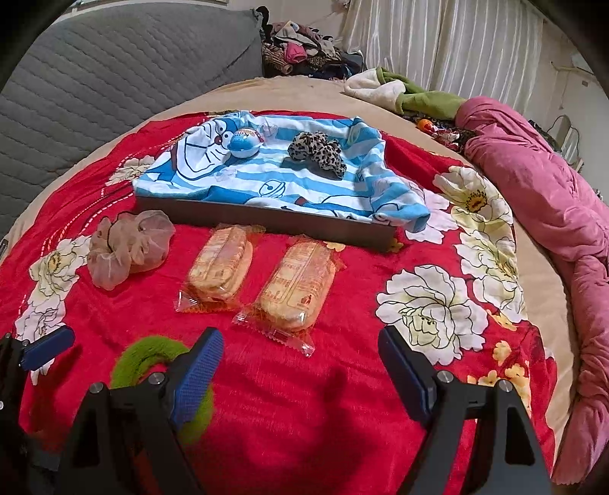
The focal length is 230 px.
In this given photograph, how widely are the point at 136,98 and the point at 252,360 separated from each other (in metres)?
0.935

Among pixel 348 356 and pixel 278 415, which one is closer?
pixel 278 415

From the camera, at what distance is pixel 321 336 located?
0.165 m

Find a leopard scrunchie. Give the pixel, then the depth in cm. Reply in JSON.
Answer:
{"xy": [318, 152], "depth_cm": 29.9}

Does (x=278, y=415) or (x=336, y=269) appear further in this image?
(x=336, y=269)

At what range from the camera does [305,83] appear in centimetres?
100.3

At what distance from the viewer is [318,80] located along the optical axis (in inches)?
44.43

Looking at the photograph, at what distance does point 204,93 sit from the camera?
82.6 centimetres

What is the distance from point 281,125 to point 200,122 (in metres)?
0.258

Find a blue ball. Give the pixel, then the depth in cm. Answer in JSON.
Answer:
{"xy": [246, 142], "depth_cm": 30.9}

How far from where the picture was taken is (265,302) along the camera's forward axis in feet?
0.511

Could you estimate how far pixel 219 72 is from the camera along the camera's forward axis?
85.3 cm

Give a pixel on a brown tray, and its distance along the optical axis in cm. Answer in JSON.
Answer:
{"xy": [267, 221], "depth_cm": 22.8}

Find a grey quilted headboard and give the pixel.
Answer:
(114, 69)

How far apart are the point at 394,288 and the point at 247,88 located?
1.078m

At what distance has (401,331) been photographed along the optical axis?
171 millimetres

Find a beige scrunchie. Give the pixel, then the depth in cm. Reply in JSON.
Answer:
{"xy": [129, 248], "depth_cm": 16.4}

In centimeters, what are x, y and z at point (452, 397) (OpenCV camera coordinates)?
(5.2, 4.5, 5.9)

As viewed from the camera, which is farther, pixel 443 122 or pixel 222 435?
pixel 443 122

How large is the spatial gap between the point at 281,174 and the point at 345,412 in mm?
289

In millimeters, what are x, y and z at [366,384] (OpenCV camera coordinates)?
(44, 82, 143)

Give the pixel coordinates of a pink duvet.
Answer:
[552,183]

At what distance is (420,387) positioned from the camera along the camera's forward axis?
69 millimetres
